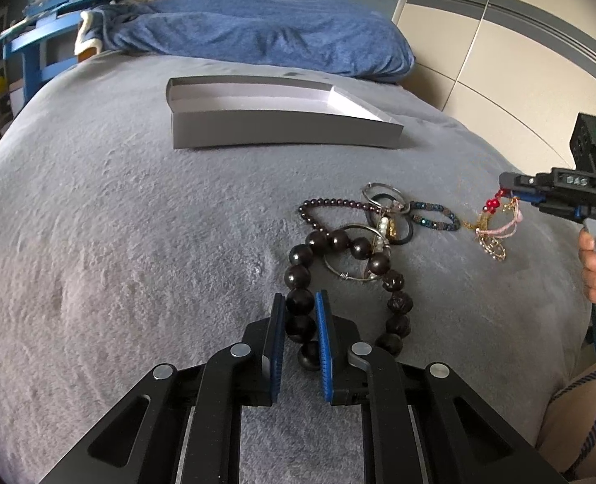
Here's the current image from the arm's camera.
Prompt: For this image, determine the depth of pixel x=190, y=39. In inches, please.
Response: It's about 24.7 in away.

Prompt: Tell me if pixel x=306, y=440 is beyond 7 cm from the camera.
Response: yes

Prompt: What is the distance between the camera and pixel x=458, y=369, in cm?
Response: 11.6 cm from the camera.

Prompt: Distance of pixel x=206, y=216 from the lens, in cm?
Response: Looks like 16.2 cm.

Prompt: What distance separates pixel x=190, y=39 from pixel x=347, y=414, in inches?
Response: roughly 40.9 in

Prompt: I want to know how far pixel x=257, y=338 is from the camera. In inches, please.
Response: The depth is 3.4 in.

